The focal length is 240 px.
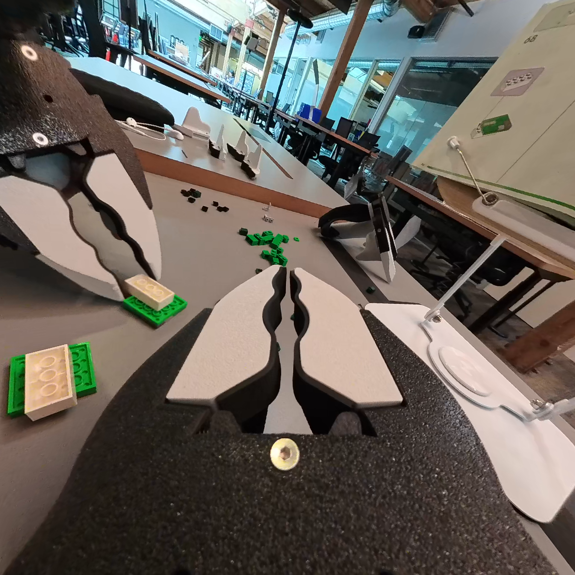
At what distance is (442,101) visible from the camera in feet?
13.100

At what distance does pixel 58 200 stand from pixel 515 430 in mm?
422

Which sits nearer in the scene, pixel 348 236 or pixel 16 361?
pixel 16 361

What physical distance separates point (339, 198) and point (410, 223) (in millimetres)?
1924

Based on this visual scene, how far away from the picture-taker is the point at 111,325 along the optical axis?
169mm

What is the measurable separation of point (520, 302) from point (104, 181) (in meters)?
3.924

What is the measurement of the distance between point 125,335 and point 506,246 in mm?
1615

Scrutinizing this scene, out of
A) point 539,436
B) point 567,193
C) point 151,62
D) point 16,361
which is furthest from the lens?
point 151,62

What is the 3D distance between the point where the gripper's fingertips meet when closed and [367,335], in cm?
7.1

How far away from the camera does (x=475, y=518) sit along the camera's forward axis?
41mm

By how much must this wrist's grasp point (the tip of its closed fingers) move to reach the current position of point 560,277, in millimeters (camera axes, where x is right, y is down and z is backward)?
(1499, -46, -1183)

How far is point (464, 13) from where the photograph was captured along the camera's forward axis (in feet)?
12.037

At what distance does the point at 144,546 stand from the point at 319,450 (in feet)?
0.106

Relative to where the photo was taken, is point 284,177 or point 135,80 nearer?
point 284,177

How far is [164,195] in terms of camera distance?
34.9cm

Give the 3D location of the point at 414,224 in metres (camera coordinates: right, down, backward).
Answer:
(1.172, -0.585, -2.228)

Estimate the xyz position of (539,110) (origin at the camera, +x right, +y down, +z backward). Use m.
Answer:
(0.223, -0.157, -0.214)

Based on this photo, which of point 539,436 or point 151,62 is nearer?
point 539,436

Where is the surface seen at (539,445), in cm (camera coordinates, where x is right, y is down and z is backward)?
(24.6, 15.4, -23.5)

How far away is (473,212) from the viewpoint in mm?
247

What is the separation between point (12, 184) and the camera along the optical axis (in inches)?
5.13

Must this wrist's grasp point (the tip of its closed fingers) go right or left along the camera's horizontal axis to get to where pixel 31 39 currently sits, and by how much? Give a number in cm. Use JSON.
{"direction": "left", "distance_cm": 13.8}

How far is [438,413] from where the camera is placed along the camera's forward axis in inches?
2.39

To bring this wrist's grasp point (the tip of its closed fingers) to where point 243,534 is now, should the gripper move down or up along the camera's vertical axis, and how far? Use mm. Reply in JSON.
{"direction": "down", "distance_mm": 50}

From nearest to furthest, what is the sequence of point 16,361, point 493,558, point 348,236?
1. point 493,558
2. point 16,361
3. point 348,236

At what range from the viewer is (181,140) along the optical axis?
0.502 metres

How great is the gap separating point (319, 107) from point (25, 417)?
562.8 centimetres
